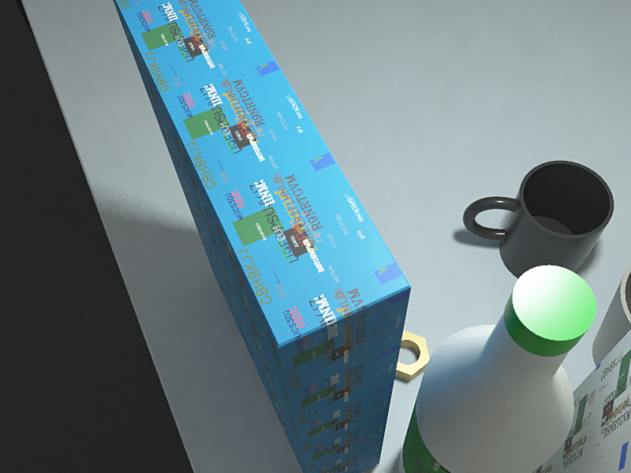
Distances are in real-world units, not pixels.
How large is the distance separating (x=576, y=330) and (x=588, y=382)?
0.177m

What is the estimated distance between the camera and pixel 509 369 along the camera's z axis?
0.966 feet

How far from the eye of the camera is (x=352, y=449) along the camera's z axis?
17.68 inches

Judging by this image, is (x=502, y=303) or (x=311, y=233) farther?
(x=502, y=303)

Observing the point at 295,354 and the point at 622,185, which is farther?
the point at 622,185

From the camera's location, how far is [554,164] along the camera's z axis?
554 mm

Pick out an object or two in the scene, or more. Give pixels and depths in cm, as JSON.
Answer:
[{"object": "mug", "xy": [557, 209], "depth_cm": 60.6}]

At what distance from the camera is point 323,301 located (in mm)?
261

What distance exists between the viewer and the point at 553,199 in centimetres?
59.7

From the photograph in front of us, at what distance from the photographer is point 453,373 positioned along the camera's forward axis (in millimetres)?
341

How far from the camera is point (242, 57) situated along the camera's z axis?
1.050 feet

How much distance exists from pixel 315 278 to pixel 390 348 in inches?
2.64

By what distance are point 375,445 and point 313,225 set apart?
9.59 inches

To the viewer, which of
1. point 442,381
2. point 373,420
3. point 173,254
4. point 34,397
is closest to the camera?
point 442,381

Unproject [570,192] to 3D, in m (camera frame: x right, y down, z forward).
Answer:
(0.206, -0.035, 0.580)

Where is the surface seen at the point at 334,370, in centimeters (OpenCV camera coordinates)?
(0.8, 5.6, 30.3)

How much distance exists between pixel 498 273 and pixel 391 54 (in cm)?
25.9

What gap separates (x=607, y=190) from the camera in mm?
540
